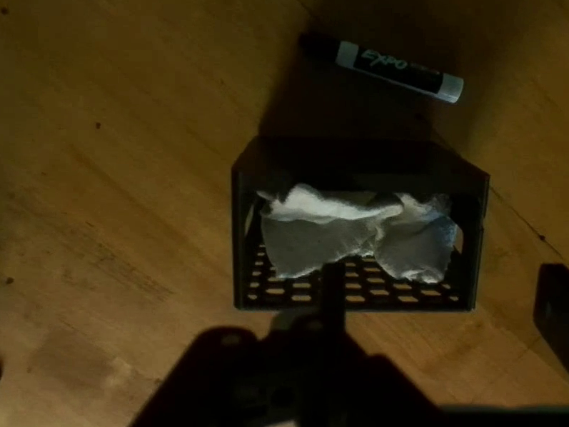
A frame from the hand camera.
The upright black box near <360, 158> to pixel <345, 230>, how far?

0.045m

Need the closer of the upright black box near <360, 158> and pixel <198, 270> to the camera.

The upright black box near <360, 158>

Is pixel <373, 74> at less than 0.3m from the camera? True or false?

False

